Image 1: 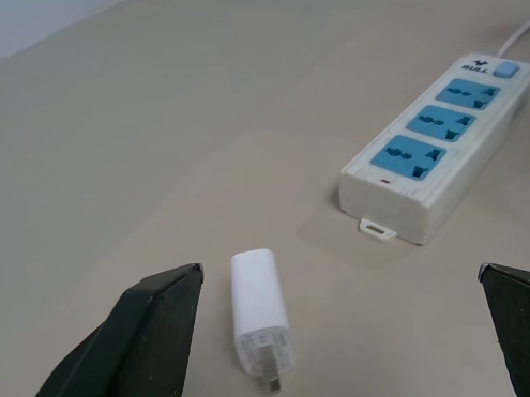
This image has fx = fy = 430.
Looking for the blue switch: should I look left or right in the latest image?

right

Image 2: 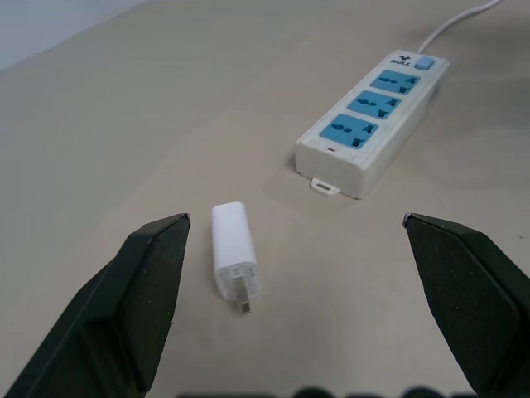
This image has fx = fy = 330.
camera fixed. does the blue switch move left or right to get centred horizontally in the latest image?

left

